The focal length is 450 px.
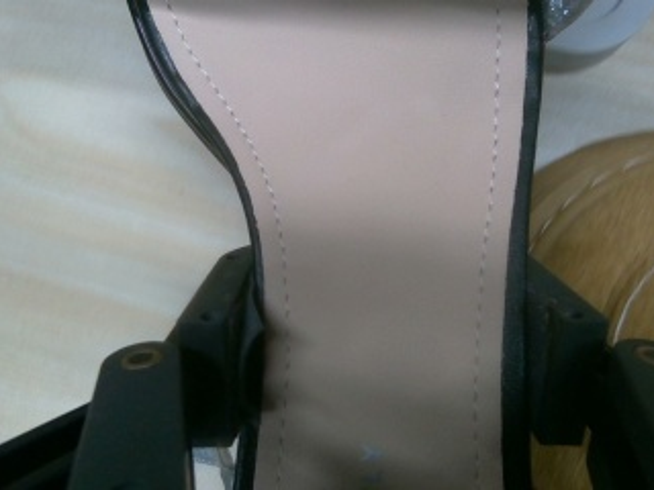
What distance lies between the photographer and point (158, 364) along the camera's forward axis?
66 mm

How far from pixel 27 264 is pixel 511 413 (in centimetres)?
18.4

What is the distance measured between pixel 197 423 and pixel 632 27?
16.5 cm

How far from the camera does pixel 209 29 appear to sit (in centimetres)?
7.4

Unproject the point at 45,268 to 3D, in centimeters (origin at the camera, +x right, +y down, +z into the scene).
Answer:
(-11.2, 0.9, 17.6)

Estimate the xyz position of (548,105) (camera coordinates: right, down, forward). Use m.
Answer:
(0.075, -0.047, 0.148)

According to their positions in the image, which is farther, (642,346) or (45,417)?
(45,417)

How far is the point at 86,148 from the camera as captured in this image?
0.173 metres

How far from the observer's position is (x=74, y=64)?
0.173 metres

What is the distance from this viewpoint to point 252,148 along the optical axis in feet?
0.247

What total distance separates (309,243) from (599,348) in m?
0.050

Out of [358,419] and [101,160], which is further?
[101,160]

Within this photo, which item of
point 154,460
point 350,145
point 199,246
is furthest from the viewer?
point 199,246

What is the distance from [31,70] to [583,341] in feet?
0.684

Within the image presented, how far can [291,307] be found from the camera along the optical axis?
0.078m

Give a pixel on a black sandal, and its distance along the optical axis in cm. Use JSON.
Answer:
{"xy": [389, 205], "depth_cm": 7.6}

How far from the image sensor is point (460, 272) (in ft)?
0.251

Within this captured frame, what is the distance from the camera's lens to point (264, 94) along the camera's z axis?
74mm
